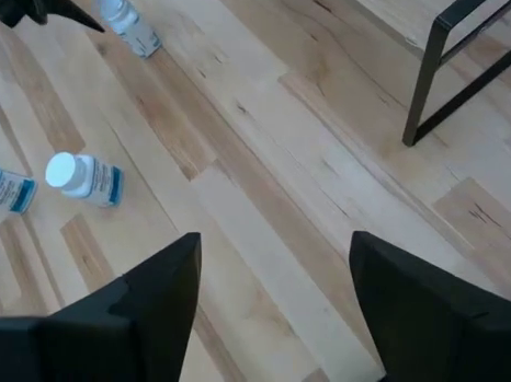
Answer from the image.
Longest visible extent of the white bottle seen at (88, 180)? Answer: 8.5 cm.
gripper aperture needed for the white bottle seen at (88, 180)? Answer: 4.7 cm.
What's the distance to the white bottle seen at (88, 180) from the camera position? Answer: 38.7 cm.
